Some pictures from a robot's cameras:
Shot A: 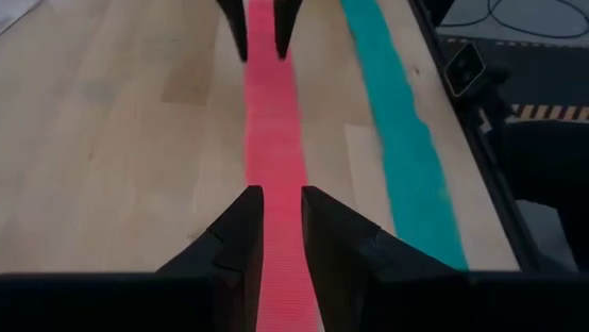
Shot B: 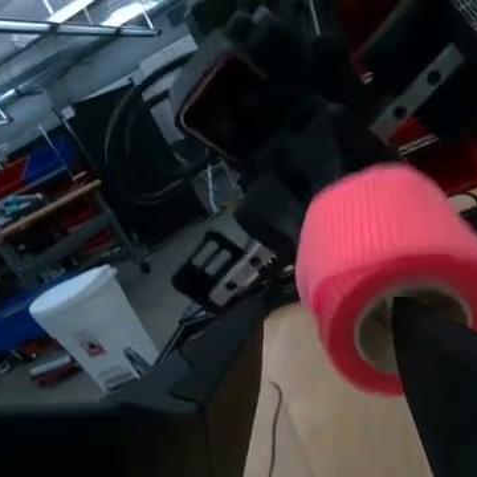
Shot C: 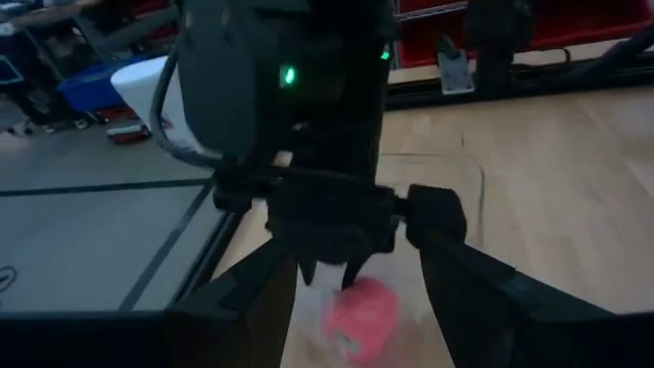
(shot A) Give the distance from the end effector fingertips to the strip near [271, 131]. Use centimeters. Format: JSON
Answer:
{"estimate_cm": 21.4}
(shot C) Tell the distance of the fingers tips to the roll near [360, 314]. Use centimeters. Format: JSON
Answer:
{"estimate_cm": 18.0}
